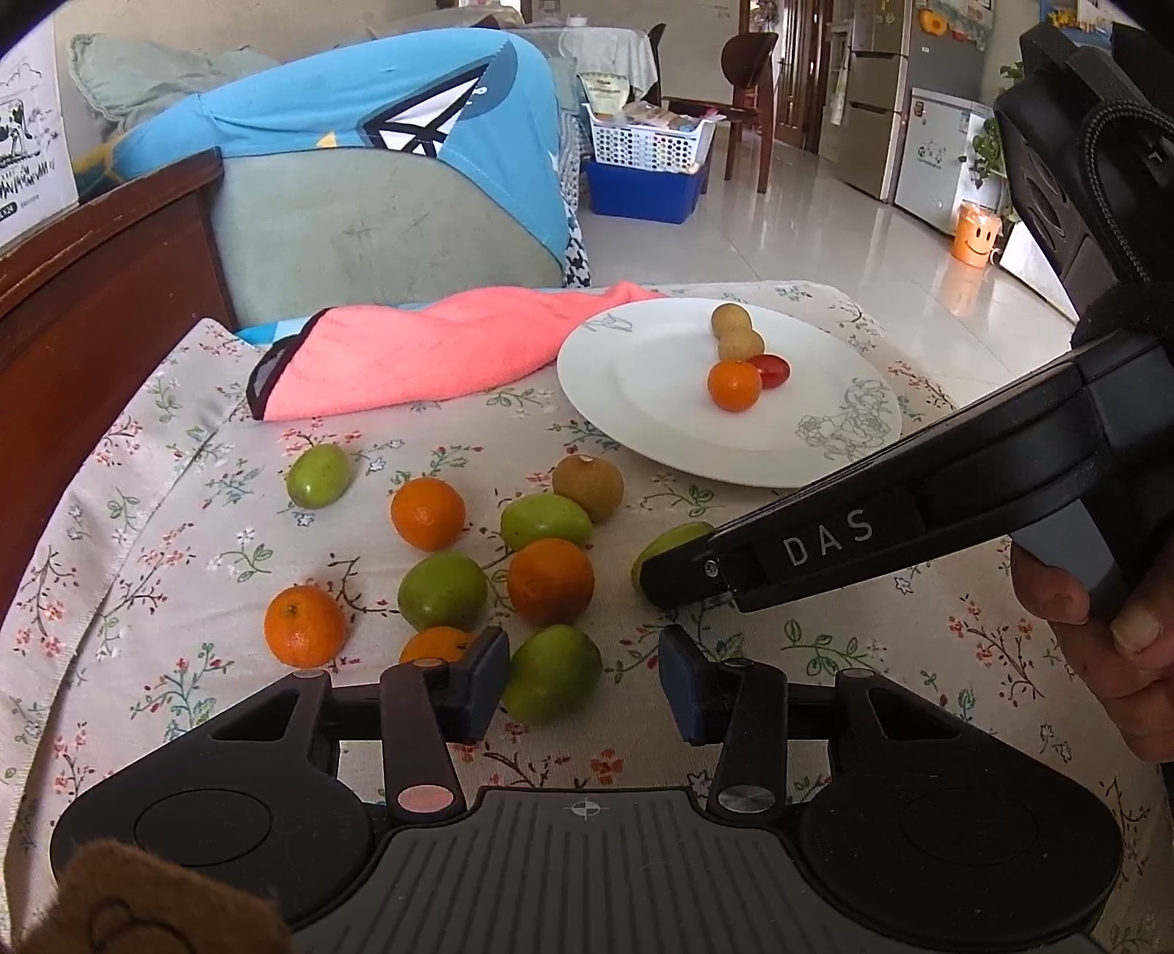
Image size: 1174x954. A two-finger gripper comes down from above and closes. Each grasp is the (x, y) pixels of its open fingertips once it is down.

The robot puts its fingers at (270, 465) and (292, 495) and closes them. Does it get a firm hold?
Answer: No

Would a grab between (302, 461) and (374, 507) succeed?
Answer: Yes

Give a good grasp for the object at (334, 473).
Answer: [[261, 539], [375, 442]]

